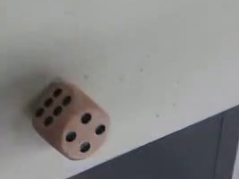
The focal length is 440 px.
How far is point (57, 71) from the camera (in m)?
0.23
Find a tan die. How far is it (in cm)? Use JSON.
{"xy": [70, 119], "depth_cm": 20.3}
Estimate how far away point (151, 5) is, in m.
0.24
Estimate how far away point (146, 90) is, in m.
0.26
